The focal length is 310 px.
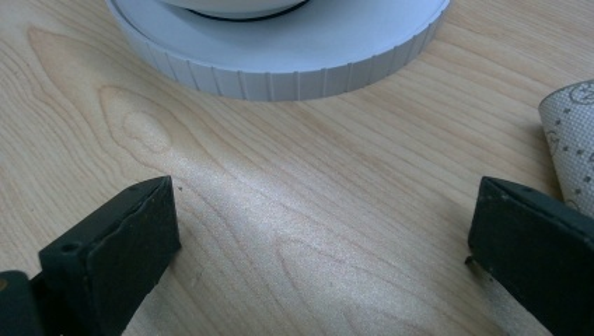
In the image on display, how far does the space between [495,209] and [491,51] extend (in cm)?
9.1

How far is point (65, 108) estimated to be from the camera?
0.393 ft

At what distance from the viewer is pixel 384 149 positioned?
0.363 feet

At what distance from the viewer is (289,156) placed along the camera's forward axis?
11.0 cm

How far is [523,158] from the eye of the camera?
0.356 ft

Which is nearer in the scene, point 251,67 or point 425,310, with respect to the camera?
point 425,310

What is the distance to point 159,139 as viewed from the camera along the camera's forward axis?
11.3 centimetres

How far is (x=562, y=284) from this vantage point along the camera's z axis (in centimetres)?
6.3

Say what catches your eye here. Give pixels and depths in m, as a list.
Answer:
- cloth (575, 137): 0.092 m

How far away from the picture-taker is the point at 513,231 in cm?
7.2

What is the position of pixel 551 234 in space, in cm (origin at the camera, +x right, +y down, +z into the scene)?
(5.4, 1.4, 6.4)

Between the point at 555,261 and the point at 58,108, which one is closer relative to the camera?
the point at 555,261

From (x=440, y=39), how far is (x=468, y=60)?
16 mm

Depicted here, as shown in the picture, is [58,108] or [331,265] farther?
[58,108]

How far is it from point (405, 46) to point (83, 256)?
12.2 centimetres

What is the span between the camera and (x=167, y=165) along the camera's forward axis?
0.108 m

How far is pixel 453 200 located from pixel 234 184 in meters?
0.074

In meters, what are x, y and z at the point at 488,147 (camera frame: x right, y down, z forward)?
(0.070, -0.008, 0.110)
